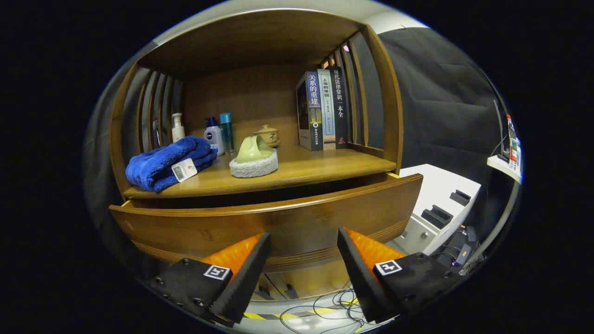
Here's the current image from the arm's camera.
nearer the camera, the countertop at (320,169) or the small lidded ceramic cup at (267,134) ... The countertop
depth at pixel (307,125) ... 39 cm
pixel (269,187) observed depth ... 19 cm
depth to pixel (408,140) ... 89 cm
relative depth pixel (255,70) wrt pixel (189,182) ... 22 cm
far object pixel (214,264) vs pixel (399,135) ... Pixel (399,135)
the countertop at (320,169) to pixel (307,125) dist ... 21 cm
